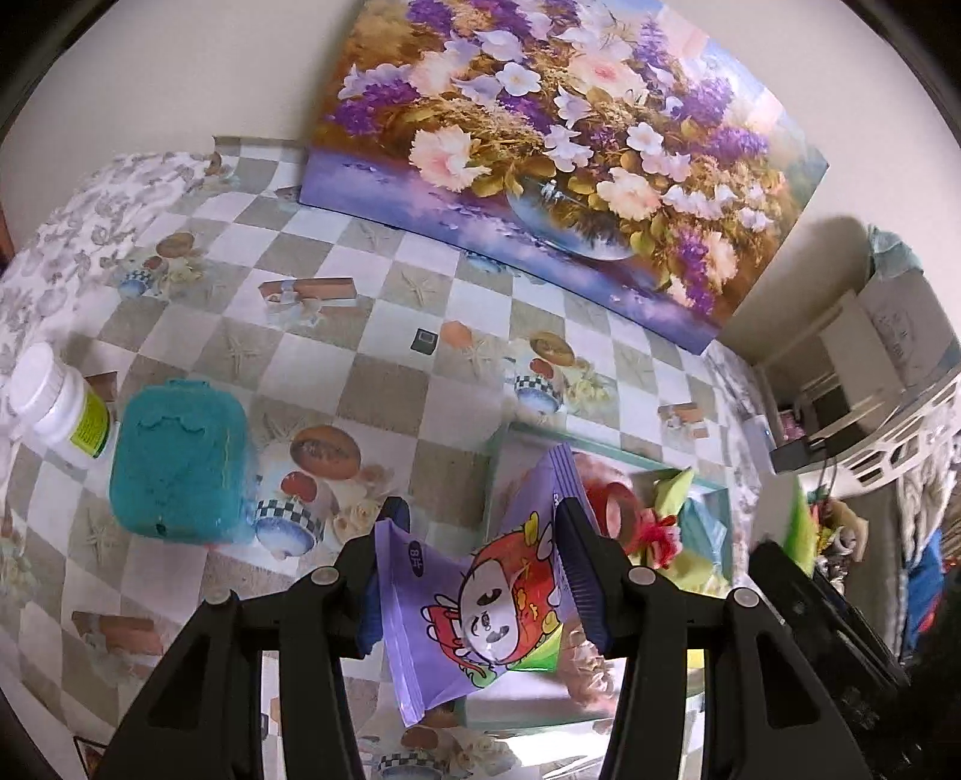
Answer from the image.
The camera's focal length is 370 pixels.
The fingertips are 140 millimeters off the table.
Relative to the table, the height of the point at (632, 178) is 160 millimeters.
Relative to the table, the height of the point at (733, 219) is 196 millimeters.
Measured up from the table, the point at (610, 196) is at 127 millimeters.
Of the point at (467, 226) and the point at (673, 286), the point at (467, 226) is lower.
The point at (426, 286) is 0 millimeters above the table.
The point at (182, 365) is 0 millimeters above the table.
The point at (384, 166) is 66 millimeters above the table.
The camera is 265 millimeters above the table.
